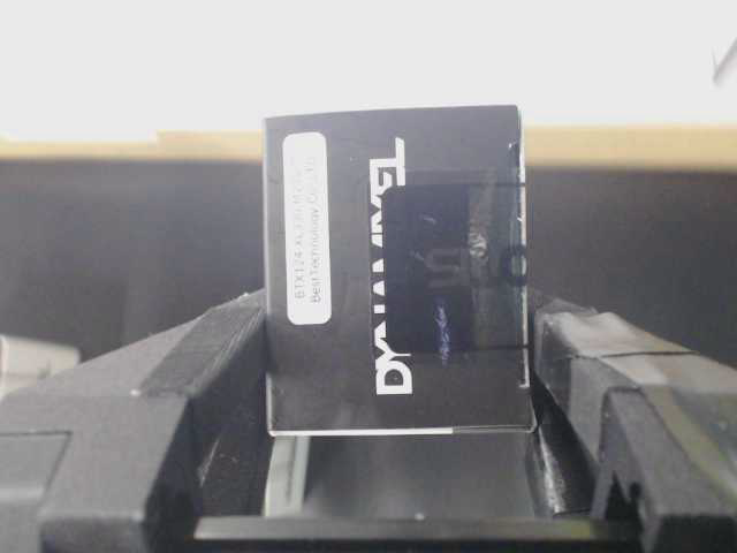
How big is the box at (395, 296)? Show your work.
Actual size ≈ 5.7 cm
Edges: (390, 110), (400, 433)
Size in pixels = sqrt((400 - 390)^2 + (433 - 110)^2) = 323 px
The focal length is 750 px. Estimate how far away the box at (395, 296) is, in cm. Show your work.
Distance from the camera = focal length * actual size / size in pixels = 750 * 5.7 / 323 = 13.2 cm
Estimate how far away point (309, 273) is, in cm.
13.4
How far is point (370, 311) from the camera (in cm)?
13.2
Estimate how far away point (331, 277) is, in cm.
13.3
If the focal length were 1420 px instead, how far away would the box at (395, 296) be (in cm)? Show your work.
Distance from the camera = focal length * actual size / size in pixels = 1420 * 5.7 / 323 = 25.1 cm
